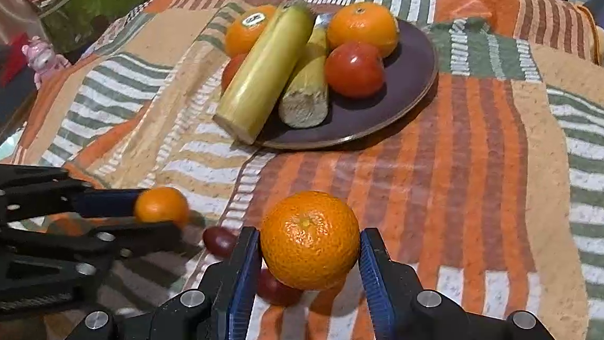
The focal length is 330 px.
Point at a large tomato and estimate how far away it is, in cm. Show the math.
Position in the image: (356, 72)
Edge pixels: (325, 70), (384, 70)
Apparent span = 384 - 325 = 59 px
Real span: about 4.4 cm
Depth = focal length * real span / apparent span = 330 * 4.4 / 59 = 24.6 cm
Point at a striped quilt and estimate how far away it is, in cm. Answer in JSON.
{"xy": [527, 186], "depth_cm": 17.0}
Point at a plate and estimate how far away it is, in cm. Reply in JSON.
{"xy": [411, 65], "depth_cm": 25.5}
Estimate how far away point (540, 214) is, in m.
0.161
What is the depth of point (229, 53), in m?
0.287
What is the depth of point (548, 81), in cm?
22.1
